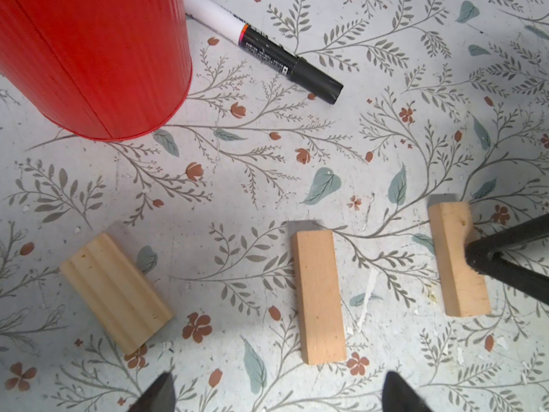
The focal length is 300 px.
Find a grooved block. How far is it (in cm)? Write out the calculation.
Position in the image: (116, 290)
Edge pixels: (82, 247), (151, 337)
Size in the image = √((151 − 82)² + (337 − 247)²) = 113 px
Physical size ≈ 6.0 cm
Distance from the camera = focal length × physical size / size in the image = 300 × 6.0 / 113 = 15.9 cm
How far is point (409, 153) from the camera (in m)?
0.235
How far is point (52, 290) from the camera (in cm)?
17.0
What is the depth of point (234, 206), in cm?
20.0
